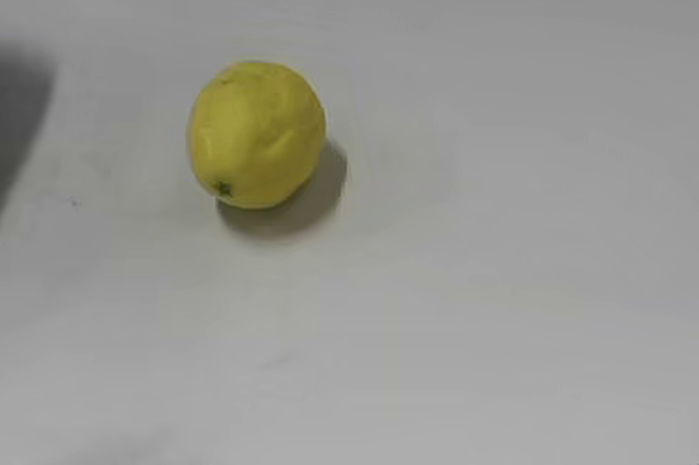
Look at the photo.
Find the distance between the lemon and the camera. Report lengths in cm. Reply in plain English.
=> From the look of it, the lemon is 39.1 cm from the camera.
From this photo, how wide is the lemon? Report lengths in cm. Reply in plain English.
=> A grasp on the lemon requires a jaw opening of about 6.2 cm.
